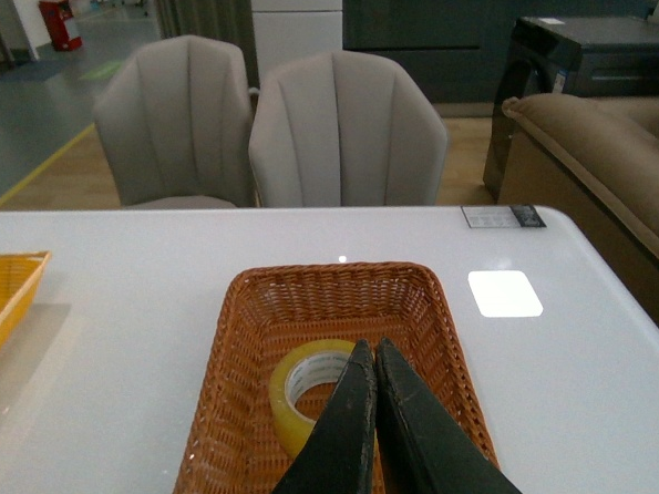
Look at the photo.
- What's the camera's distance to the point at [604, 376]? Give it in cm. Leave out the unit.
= 49.4
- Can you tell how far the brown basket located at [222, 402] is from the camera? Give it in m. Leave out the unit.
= 0.401
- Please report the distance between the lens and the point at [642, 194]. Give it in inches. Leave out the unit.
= 38.0
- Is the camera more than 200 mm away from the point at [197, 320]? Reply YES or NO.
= YES
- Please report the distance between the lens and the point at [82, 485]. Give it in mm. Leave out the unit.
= 402
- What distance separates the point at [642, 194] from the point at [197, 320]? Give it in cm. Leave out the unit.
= 98.0
